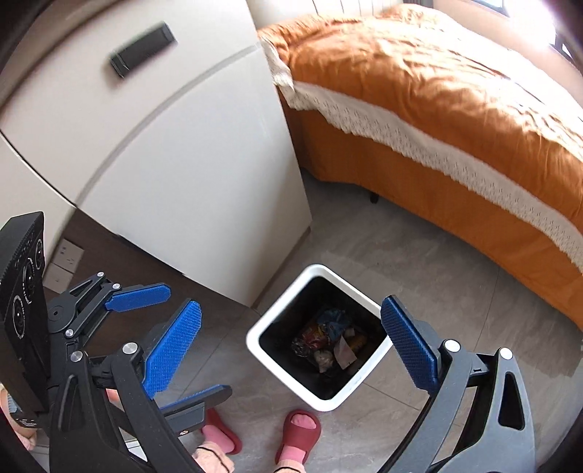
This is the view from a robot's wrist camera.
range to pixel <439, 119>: 30.6 centimeters
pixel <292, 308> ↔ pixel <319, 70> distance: 51.7 centimeters
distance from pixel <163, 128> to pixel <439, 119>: 44.9 centimeters
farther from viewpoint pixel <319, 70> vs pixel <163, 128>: pixel <319, 70>
